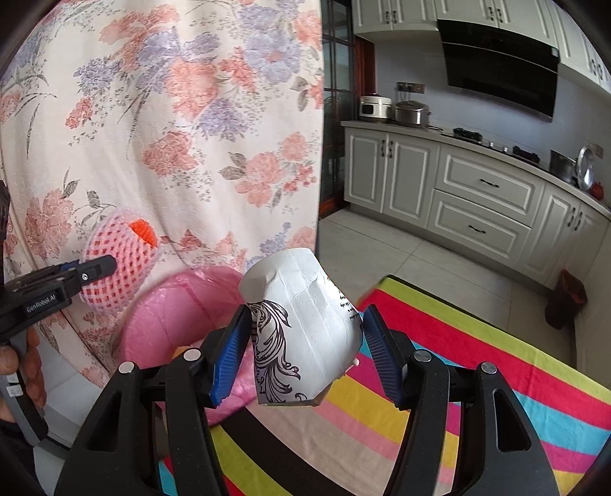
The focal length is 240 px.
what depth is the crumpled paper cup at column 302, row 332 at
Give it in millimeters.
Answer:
89 mm
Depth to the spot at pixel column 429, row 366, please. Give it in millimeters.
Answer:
65 mm
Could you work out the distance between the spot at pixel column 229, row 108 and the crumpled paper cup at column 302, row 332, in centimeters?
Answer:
38.9 cm
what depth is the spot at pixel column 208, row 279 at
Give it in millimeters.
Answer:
383 mm
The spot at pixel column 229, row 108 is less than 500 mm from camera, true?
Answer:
Yes
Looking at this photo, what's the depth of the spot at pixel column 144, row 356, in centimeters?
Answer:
27.9 cm
